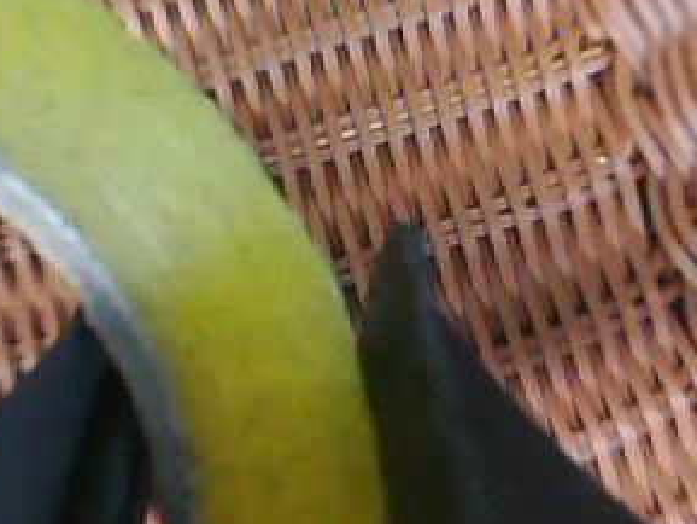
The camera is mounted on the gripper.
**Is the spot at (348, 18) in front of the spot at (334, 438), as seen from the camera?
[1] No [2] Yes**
1

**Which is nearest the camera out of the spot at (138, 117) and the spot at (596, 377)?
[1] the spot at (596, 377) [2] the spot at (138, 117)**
2

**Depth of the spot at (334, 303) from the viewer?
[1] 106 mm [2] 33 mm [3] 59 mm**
1

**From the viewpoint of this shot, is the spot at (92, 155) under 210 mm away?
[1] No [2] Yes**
2

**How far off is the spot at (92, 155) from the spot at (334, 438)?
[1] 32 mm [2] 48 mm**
1

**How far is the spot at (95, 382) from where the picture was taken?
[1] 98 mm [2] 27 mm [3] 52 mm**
1

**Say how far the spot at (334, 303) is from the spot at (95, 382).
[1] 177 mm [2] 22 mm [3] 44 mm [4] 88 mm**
2

